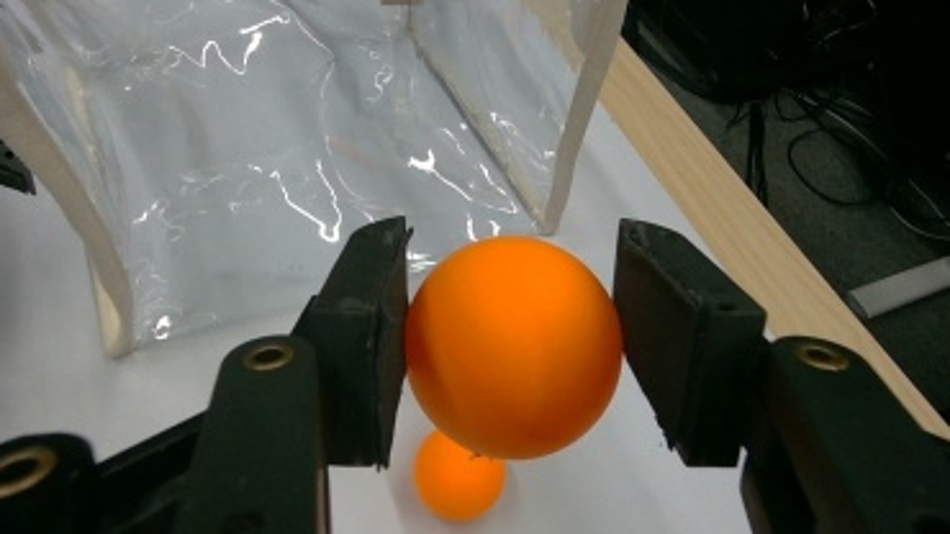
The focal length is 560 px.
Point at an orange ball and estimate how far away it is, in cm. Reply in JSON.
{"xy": [514, 335], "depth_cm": 8.3}
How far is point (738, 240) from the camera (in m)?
0.412
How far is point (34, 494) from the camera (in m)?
0.051
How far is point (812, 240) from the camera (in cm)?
131.0
